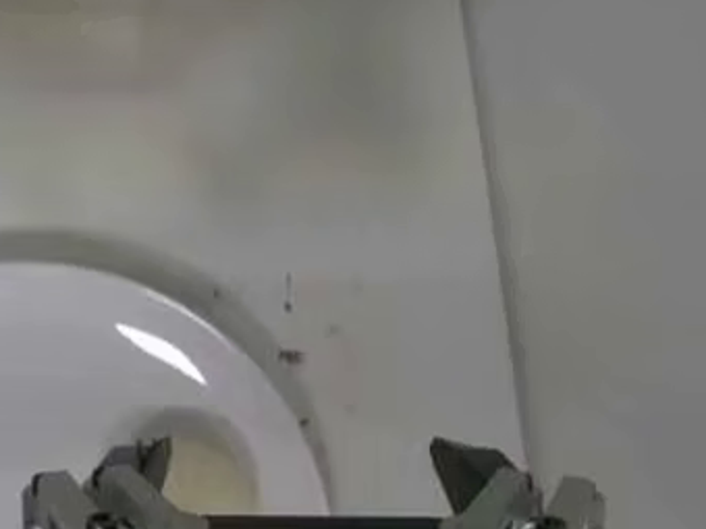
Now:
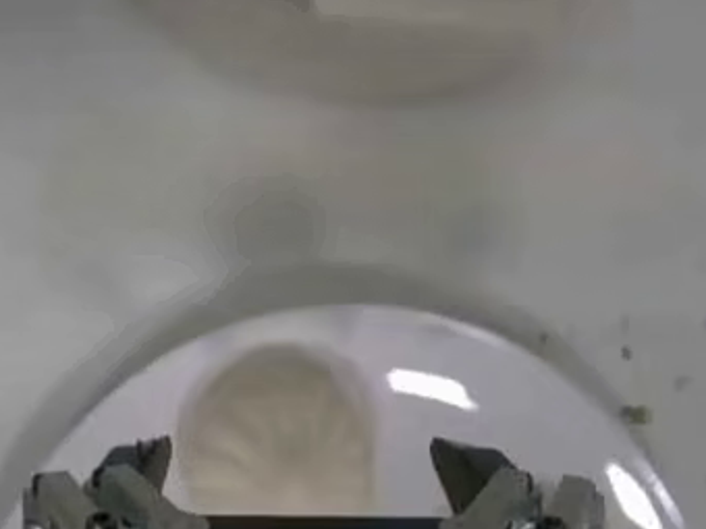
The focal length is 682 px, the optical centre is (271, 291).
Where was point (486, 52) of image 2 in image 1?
[184, 48]
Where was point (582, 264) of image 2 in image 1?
[255, 232]
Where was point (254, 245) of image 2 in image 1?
out of view
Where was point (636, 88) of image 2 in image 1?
[315, 84]
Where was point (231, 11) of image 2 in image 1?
out of view
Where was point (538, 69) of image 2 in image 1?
[230, 65]
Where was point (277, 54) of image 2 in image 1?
out of view
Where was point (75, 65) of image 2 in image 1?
out of view
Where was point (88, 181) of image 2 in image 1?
out of view
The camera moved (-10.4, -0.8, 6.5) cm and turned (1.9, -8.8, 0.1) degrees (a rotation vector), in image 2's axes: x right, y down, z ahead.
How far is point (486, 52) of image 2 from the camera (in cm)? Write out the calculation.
Match in image 1: (184, 48)
Lens distortion: small
Corrected for the turn = (184, 48) rotated by (-1.9, 8.8, -0.1) degrees = (289, 75)
Disparity in x = 289 − 486 = -197 px
Pixels from centre = 289 − 271 = 18 px
Depth = (focal length × move right − pixels from centre × move ahead) ÷ disparity = (682 × (-10.4) − 18 × 6.5) ÷ (-197) = (-7092.8 − 117) ÷ (-197) = -7209.8 ÷ (-197) = 36.6 cm
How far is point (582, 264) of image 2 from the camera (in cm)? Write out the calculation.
Match in image 1: (255, 232)
Lens distortion: small
Corrected for the turn = (255, 232) rotated by (-1.9, 8.8, -0.1) degrees = (360, 254)
Disparity in x = 360 − 582 = -222 px
Pixels from centre = 360 − 271 = 89 px
Depth = (focal length × move right − pixels from centre × move ahead) ÷ disparity = (682 × (-10.4) − 89 × 6.5) ÷ (-222) = (-7092.8 − 578.5) ÷ (-222) = -7671.3 ÷ (-222) = 34.6 cm
